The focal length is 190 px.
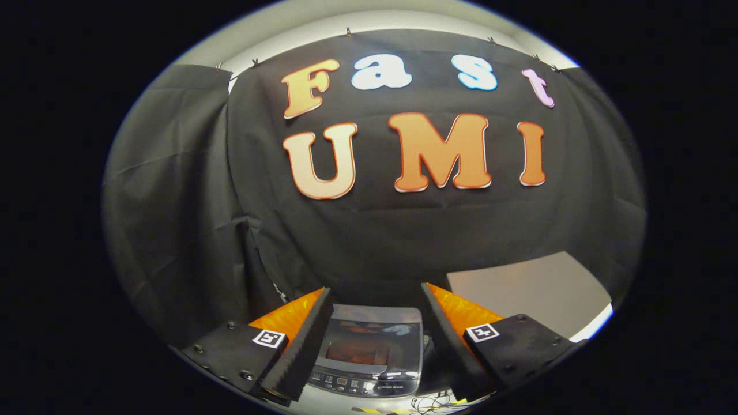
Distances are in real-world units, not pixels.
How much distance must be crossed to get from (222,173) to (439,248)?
111.2cm

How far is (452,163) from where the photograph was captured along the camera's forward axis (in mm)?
646

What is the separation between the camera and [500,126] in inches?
22.16

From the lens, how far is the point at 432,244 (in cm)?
77.9

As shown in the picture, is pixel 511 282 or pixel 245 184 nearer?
pixel 511 282

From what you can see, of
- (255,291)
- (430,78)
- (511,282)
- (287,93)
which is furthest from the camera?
(255,291)

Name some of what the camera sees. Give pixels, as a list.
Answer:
- small grey washing machine [369,351]
- control panel [363,383]

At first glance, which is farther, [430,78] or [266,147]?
[266,147]

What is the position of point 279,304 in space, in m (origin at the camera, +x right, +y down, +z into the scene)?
(-0.553, 0.603, 0.901)

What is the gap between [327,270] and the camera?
925mm

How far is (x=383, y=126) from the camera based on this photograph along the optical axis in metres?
0.649

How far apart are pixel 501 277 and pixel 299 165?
87.0cm

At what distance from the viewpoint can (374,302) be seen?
37.30 inches

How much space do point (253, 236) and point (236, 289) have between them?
0.338 m

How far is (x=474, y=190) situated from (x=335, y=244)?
0.668 meters

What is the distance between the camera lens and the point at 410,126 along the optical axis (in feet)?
2.048

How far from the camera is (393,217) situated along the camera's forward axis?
0.766m

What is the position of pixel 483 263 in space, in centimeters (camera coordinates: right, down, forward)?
(52.7, 26.4, 77.0)
